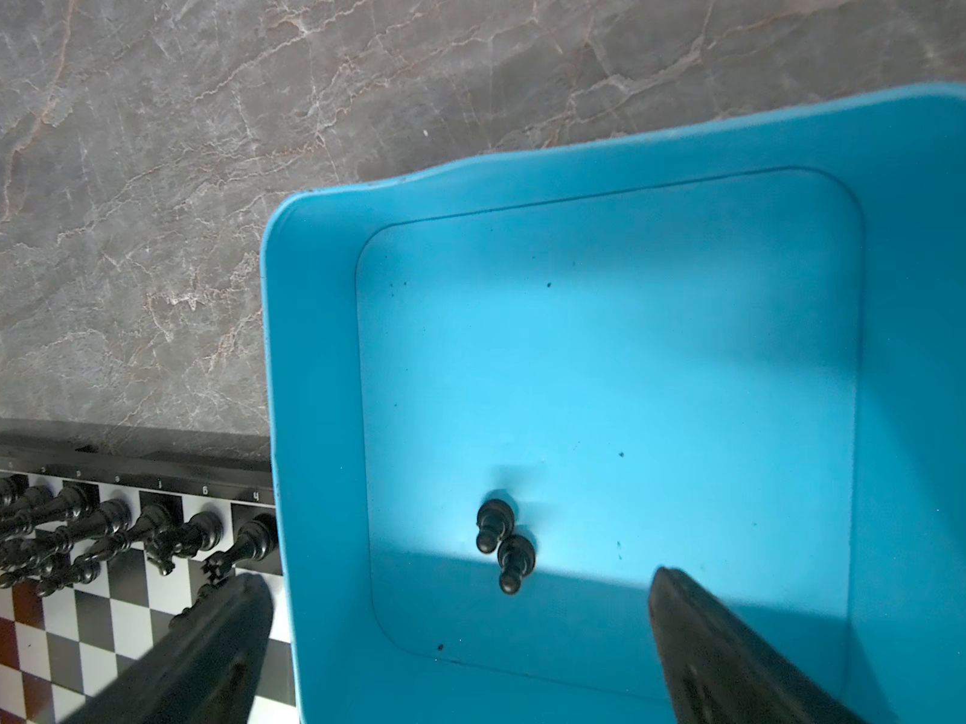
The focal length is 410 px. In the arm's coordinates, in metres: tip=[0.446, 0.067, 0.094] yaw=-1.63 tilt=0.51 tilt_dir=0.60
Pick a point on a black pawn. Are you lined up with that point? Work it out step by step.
Black pawn: pixel (497, 516)
Spot straight below the gripper: (515, 476)
Error right in the picture ≈ -0.006 m
Error up in the picture ≈ -0.014 m
Picture right, in the arm's axes = (cos(yaw), sin(yaw)) = (cos(-1.63), sin(-1.63)) = (-0.059, -0.998)
Picture up, in the arm's axes = (-sin(yaw), cos(yaw)) = (0.998, -0.059)
Move = error right * picture right + error up * picture up = -0.006 * (-0.059, -0.998) + (-0.014) * (0.998, -0.059) = (-0.014, 0.007) m
New position = tip + move = (0.446, 0.067) + (-0.014, 0.007) = (0.432, 0.074) m
Distance to move = sqrt((-0.014)^2 + 0.007^2) = 0.016 m
Lined up (within 0.02 m)? 0.016 < 0.02, so yes
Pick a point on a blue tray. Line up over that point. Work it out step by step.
Blue tray: pixel (702, 338)
Spot straight below the gripper: (515, 476)
Error right in the picture ≈ 0.066 m
Error up in the picture ≈ 0.054 m
Picture right, in the arm's axes = (cos(yaw), sin(yaw)) = (cos(-1.63), sin(-1.63)) = (-0.059, -0.998)
Picture up, in the arm's axes = (-sin(yaw), cos(yaw)) = (0.998, -0.059)
Move = error right * picture right + error up * picture up = 0.066 * (-0.059, -0.998) + 0.054 * (0.998, -0.059) = (0.050, -0.069) m
New position = tip + move = (0.446, 0.067) + (0.050, -0.069) = (0.496, -0.002) m
Distance to move = sqrt(0.050^2 + (-0.069)^2) = 0.085 m
Lined up to begin with (within 0.02 m)? 0.085 >= 0.02, so no
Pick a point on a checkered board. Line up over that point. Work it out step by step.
Checkered board: pixel (66, 639)
Spot straight below the gripper: (515, 476)
Error right in the picture ≈ -0.274 m
Error up in the picture ≈ -0.121 m
Picture right, in the arm's axes = (cos(yaw), sin(yaw)) = (cos(-1.63), sin(-1.63)) = (-0.059, -0.998)
Picture up, in the arm's axes = (-sin(yaw), cos(yaw)) = (0.998, -0.059)
Move = error right * picture right + error up * picture up = -0.274 * (-0.059, -0.998) + (-0.121) * (0.998, -0.059) = (-0.105, 0.281) m
New position = tip + move = (0.446, 0.067) + (-0.105, 0.281) = (0.341, 0.348) m
Distance to move = sqrt((-0.105)^2 + 0.281^2) = 0.300 m
Lined up to begin with (within 0.02 m)? 0.300 >= 0.02, so no
